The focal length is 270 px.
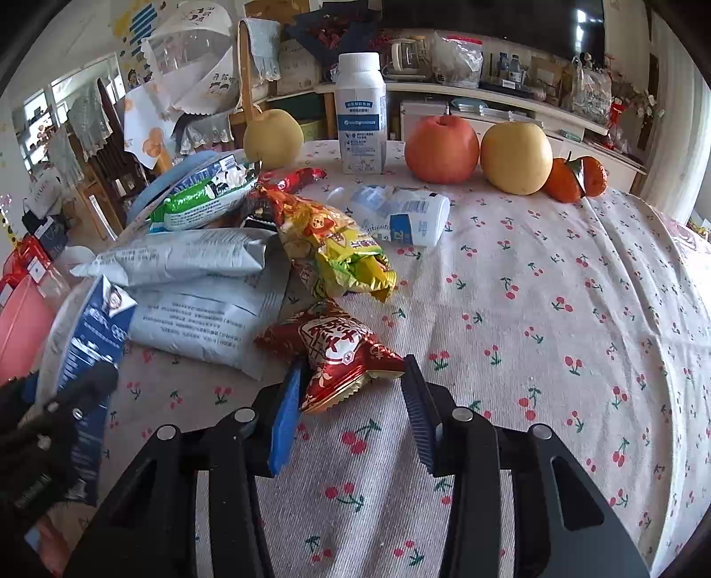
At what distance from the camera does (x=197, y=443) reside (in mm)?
64

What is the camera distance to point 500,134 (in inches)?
8.08

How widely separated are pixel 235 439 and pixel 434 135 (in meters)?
0.258

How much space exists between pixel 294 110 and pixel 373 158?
128.7cm

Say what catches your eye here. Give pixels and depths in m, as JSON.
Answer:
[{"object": "snack packet", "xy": [338, 351], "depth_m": 0.106}]

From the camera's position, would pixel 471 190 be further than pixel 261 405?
Yes

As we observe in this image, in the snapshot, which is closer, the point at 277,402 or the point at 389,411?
the point at 277,402

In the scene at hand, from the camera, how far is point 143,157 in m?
0.865

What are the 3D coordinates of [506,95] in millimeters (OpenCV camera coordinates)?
(659, -878, 834)

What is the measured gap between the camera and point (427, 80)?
3.020 ft

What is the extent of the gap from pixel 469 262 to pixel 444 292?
0.036 m

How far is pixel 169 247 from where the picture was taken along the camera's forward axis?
11.9 centimetres

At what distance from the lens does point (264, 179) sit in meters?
0.239

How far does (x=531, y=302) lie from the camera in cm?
14.9

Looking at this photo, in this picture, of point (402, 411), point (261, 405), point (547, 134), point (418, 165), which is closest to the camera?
point (261, 405)

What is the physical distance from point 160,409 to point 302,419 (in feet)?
0.301

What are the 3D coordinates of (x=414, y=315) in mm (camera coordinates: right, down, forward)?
(32, 12, 153)

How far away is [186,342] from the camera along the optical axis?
130mm
